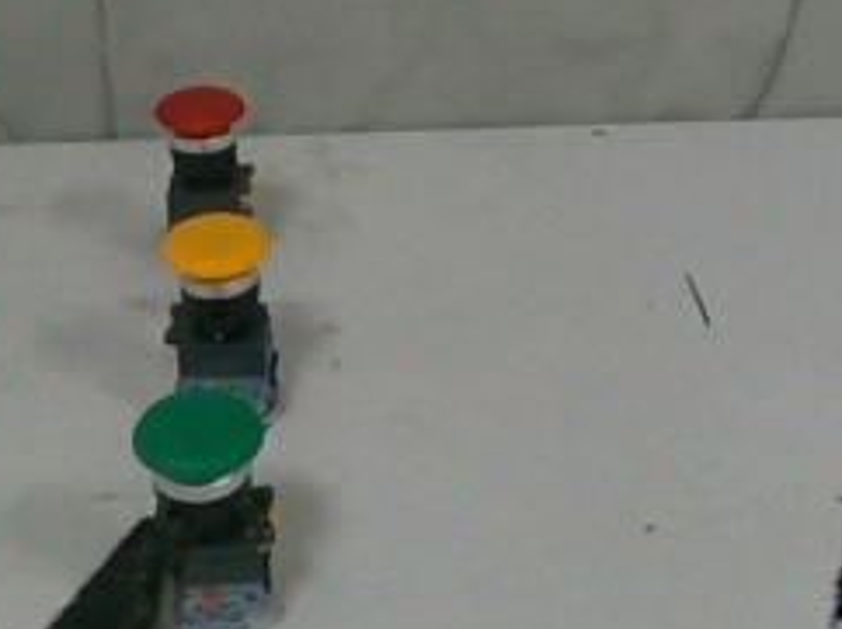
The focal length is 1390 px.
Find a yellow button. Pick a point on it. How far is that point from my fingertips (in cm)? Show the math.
Where the fingertips would meet: at (453, 533), depth: about 10.0 cm
Yellow button: at (217, 251), depth: about 48.5 cm
Ahead = object depth - fingertip depth = 48.5 - 10.0 = 38.5 cm
Right of the fingertips: about -5.2 cm
Down from the fingertips: about -1.2 cm
Distance = sqrt(ahead^2 + right^2 + down^2) = sqrt(38.5^2 + (-5.2)^2 + (-1.2)^2) = 38.9 cm
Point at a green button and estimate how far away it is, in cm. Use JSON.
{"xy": [196, 439], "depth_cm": 40.0}
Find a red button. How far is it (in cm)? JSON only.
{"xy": [196, 112], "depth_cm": 58.3}
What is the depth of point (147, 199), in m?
0.67
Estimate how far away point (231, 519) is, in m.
0.41
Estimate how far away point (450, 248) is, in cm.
62.6
